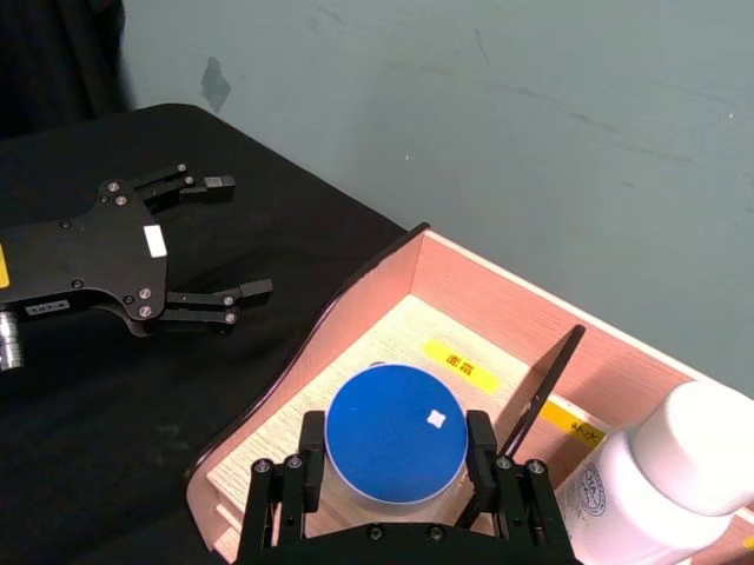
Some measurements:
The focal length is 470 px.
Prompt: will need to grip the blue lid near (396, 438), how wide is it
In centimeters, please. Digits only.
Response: 4.6

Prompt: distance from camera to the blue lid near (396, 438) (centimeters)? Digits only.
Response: 15.1

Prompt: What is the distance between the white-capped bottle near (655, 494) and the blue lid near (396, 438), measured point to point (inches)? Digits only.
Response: 3.4

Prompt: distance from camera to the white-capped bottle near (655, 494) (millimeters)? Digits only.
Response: 149

